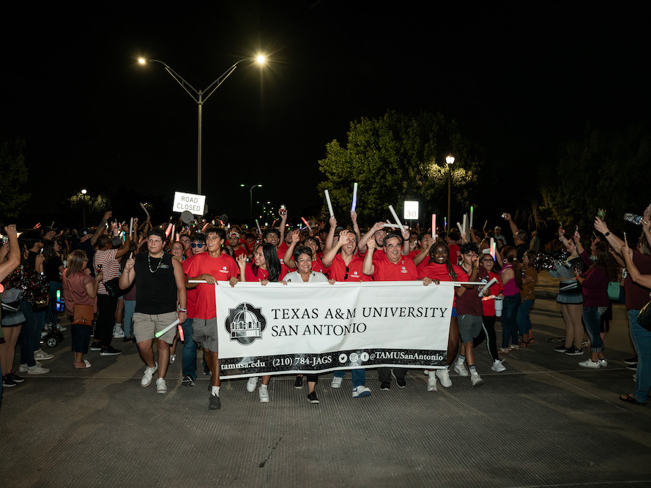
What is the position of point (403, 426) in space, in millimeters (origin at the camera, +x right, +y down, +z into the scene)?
(862, 2004, 5710)

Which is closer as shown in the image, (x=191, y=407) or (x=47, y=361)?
(x=191, y=407)

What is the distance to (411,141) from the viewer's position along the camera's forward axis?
44184mm

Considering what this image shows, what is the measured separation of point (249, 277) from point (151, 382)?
6.68 feet

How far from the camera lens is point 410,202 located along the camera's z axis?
19743 millimetres

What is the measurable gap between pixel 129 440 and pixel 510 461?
147 inches

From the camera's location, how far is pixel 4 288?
667 centimetres

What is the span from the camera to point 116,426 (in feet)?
18.4

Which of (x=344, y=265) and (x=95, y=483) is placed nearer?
(x=95, y=483)

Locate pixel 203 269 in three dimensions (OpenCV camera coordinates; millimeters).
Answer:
(-1612, 338, 6817)

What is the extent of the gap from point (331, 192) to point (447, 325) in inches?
1666

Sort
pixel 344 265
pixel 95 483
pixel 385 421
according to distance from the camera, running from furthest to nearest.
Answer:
pixel 344 265
pixel 385 421
pixel 95 483

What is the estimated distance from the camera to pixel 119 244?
1086cm

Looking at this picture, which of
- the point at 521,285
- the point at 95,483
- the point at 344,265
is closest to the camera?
the point at 95,483

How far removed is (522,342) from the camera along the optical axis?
996 centimetres

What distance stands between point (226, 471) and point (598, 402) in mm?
4776

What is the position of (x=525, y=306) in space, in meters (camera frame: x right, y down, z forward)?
(3.79, 1.18, 9.88)

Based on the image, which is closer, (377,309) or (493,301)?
(377,309)

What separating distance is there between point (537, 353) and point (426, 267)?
3.52 meters

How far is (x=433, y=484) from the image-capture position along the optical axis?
14.4 ft

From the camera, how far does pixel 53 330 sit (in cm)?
956

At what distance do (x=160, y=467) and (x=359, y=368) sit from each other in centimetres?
277

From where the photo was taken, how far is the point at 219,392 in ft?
22.6
